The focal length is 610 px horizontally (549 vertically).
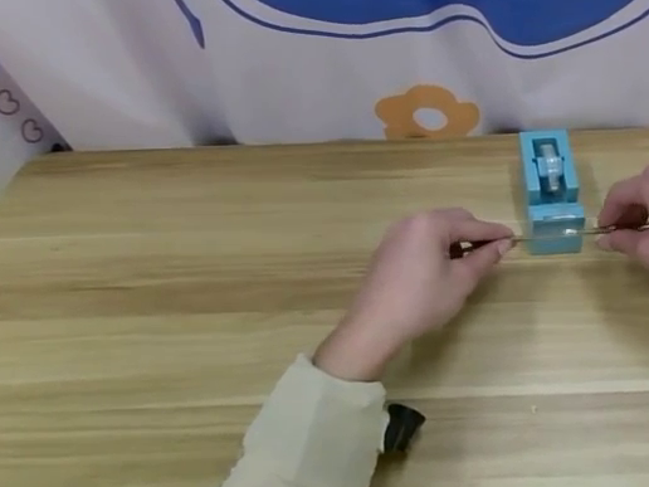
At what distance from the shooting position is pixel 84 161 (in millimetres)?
700

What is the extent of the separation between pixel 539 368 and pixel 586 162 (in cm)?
24.1

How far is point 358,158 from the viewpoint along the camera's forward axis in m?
0.61

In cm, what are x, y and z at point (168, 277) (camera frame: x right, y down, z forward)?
(-12.6, 2.9, 57.2)

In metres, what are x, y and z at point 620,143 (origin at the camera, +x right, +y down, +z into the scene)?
(0.293, -0.108, 0.555)

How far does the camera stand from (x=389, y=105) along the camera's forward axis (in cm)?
58.2

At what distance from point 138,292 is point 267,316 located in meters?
0.11

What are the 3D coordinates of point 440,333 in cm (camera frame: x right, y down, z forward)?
(9.1, 7.9, 48.1)

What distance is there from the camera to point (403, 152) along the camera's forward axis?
23.87 inches

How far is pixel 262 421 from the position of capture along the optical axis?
365 millimetres

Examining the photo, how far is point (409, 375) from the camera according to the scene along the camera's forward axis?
1.540ft

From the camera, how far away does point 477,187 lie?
558 mm

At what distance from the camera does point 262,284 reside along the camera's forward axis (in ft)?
1.80

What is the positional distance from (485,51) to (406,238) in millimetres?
237

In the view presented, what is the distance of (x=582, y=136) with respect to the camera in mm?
571
